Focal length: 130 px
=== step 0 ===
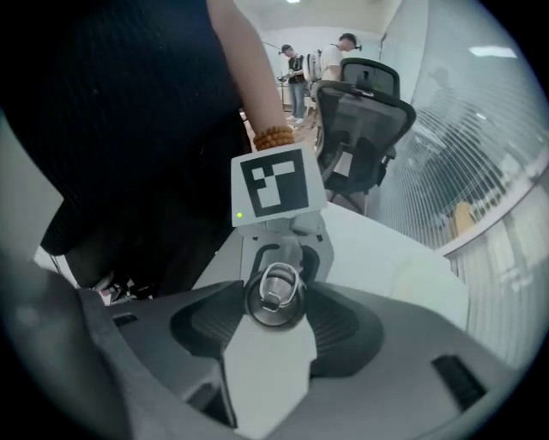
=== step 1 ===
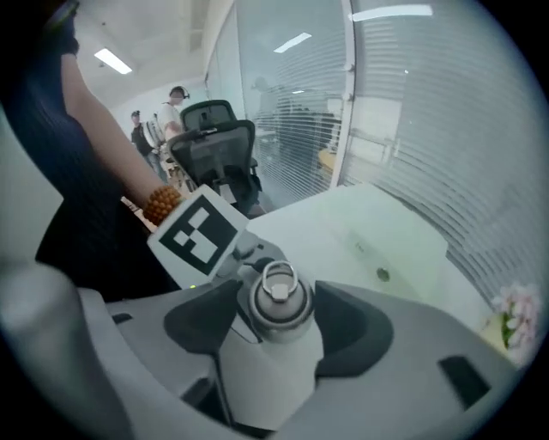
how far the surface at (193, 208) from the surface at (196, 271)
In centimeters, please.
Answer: approx. 5.2 cm
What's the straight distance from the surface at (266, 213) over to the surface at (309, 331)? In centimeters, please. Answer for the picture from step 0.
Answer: approx. 21.1 cm
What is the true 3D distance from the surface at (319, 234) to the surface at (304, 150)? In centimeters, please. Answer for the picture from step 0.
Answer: approx. 10.1 cm
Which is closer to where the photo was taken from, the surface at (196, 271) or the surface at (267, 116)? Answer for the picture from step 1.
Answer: the surface at (196, 271)
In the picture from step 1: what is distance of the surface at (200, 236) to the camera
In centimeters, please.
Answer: approx. 9.8 cm
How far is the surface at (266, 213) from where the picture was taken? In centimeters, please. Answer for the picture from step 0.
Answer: approx. 11.1 cm
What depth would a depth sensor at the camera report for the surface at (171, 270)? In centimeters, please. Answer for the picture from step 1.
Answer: approx. 8.0 cm
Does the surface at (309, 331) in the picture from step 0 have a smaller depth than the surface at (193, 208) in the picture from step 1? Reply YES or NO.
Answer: NO
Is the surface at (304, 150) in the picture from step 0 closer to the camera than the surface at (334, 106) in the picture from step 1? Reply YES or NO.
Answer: YES
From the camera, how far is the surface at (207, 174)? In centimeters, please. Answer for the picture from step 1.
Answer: approx. 74.6 cm
